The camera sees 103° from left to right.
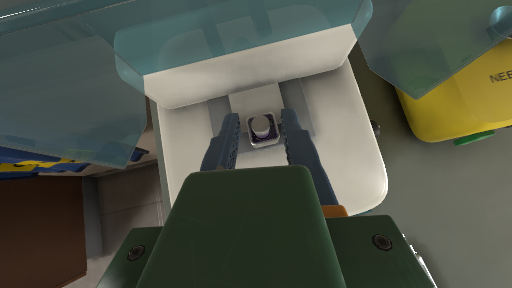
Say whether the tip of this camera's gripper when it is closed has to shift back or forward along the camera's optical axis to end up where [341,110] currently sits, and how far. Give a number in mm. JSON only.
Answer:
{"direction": "forward", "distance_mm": 42}

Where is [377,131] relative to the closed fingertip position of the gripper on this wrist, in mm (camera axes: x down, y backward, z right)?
(6, -56, 128)

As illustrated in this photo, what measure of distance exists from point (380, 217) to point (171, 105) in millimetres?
203

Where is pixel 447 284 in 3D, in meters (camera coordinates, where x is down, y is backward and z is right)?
(0.164, -0.241, 0.223)

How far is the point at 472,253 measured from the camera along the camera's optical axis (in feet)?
0.80

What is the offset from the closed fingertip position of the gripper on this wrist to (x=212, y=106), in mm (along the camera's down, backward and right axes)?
(-19, -45, -48)

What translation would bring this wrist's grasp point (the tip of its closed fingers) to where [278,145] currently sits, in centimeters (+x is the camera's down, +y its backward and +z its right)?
(2.1, -3.4, 1.8)

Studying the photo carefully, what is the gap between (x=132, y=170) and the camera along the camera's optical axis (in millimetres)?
1209

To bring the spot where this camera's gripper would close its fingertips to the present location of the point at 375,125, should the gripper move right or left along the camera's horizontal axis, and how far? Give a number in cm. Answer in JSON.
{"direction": "right", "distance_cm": 12.6}

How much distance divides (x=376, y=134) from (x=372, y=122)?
14mm

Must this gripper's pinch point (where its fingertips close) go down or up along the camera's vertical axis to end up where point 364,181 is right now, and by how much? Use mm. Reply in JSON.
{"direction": "down", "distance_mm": 55}

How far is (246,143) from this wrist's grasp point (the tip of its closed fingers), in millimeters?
43

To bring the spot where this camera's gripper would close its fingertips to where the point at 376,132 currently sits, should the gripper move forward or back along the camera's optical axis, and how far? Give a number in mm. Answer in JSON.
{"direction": "forward", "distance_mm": 56}

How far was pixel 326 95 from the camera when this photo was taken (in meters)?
0.21

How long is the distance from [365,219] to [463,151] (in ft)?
1.02

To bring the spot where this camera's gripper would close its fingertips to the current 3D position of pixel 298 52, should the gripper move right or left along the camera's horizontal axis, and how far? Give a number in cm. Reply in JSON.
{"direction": "right", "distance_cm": 3.1}

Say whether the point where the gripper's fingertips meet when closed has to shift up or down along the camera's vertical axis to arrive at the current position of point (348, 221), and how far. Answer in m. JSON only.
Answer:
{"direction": "down", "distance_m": 0.042}

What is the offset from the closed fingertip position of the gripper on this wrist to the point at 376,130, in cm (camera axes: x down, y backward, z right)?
(0.5, -5.6, 12.7)

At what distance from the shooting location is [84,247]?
104.5cm

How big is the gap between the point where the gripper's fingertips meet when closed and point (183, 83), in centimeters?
7.3
